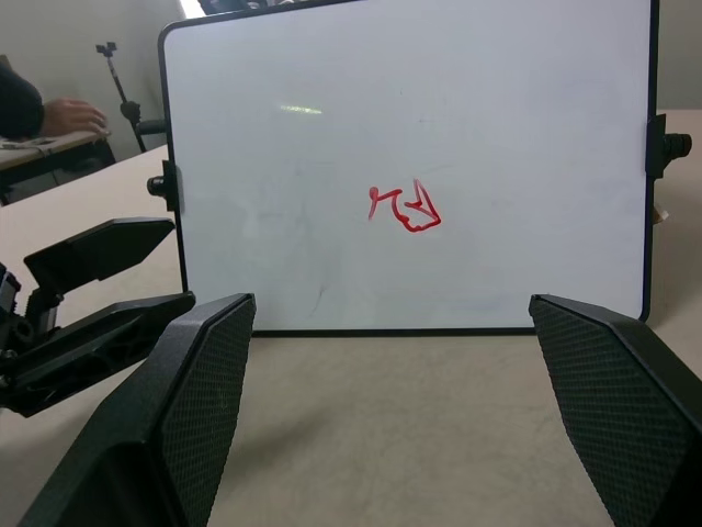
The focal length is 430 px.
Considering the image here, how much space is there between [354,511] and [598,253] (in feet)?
0.632

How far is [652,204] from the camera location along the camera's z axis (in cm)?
24.2

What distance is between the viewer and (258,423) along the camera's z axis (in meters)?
0.232

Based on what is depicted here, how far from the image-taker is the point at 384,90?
0.257 m

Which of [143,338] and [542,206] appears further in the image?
[542,206]

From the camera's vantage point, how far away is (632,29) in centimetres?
23.2

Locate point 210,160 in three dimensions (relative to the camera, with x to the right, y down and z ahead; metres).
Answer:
(-0.088, -0.067, 0.282)

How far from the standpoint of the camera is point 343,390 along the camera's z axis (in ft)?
0.804

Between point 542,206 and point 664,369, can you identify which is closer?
point 664,369

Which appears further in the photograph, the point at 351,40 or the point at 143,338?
the point at 351,40

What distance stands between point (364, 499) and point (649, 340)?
152 mm

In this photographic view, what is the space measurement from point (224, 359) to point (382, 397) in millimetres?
171

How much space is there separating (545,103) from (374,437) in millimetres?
205

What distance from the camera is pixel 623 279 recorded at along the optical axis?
0.814ft

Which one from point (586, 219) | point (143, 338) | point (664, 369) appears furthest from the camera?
point (586, 219)

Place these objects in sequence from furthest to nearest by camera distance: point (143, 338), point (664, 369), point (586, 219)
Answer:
point (586, 219)
point (143, 338)
point (664, 369)

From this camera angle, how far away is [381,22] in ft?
0.828

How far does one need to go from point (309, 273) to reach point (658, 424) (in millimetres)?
229

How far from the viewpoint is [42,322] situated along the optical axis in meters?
0.214

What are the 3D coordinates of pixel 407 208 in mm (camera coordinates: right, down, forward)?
(38, -34, 264)

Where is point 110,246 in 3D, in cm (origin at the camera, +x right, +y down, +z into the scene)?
(-13.0, -0.9, 23.9)

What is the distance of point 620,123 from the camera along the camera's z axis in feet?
0.783

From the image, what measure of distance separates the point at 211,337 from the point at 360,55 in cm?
23.0
